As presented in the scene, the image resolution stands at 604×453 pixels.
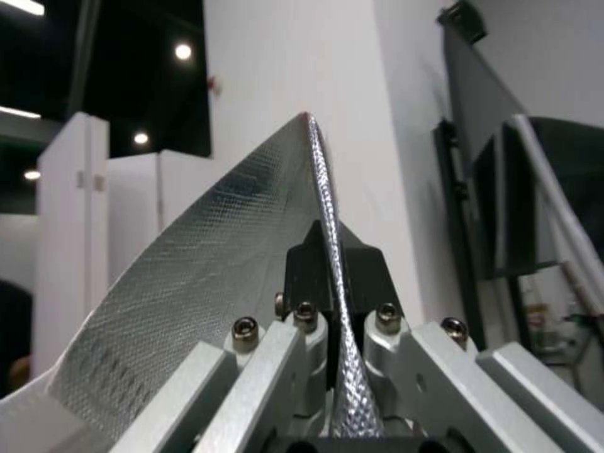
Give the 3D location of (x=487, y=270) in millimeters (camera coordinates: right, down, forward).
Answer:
(479, 82, 793)

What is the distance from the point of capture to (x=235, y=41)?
1824 millimetres

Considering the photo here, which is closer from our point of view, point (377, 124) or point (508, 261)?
point (508, 261)

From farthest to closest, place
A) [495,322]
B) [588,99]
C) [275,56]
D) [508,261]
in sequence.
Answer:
[588,99] → [275,56] → [495,322] → [508,261]

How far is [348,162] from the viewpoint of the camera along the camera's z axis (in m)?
1.14

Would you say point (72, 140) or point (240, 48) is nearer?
point (72, 140)

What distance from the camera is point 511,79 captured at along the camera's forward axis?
2447 mm

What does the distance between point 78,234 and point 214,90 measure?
115.4 cm

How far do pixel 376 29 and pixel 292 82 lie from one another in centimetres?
45.0

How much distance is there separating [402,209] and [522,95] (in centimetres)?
214.4

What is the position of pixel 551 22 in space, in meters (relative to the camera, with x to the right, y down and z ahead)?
(1.859, -1.161, 2.274)

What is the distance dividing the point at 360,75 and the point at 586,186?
827mm

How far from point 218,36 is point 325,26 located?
3.378ft

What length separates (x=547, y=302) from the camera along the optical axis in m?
2.20

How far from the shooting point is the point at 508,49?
2481 mm

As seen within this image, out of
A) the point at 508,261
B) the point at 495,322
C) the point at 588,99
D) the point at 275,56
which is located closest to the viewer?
the point at 508,261

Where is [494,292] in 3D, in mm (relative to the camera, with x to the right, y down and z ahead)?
(681, 171, 1087)

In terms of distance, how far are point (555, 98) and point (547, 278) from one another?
1.00 m

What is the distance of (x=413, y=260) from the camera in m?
0.92

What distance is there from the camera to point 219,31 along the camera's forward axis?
1988 millimetres

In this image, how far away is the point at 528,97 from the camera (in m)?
2.36

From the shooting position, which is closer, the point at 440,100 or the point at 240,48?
the point at 440,100

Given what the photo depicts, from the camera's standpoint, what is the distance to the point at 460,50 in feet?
3.00
